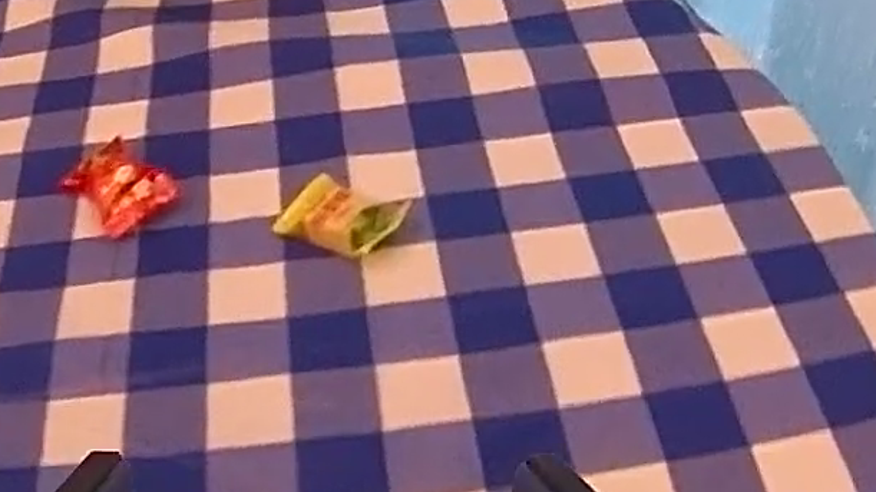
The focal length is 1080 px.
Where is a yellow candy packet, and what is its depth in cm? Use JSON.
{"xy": [329, 214], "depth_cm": 39.8}
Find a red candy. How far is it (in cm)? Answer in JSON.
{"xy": [113, 181], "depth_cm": 41.9}
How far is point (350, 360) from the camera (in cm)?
35.9
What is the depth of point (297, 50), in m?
0.491
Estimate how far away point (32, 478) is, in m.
0.335
